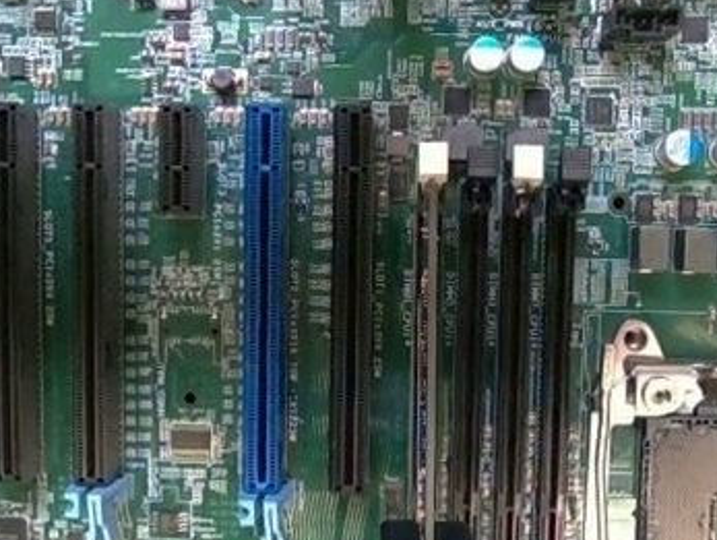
The depth of the surface at [393, 75] is 196 millimeters.
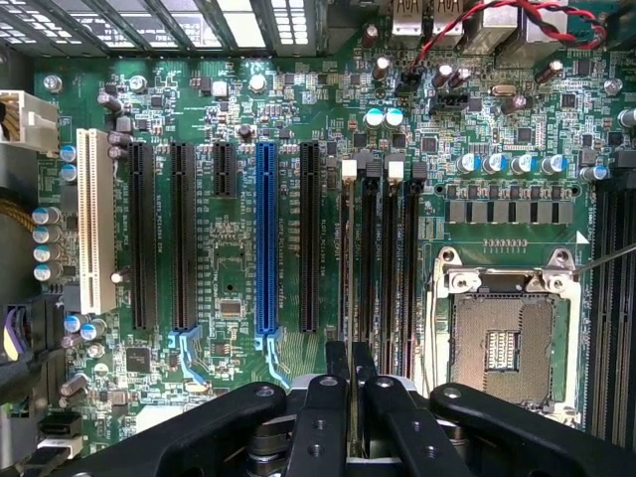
The depth of the surface at [289, 244] is 193 millimeters.
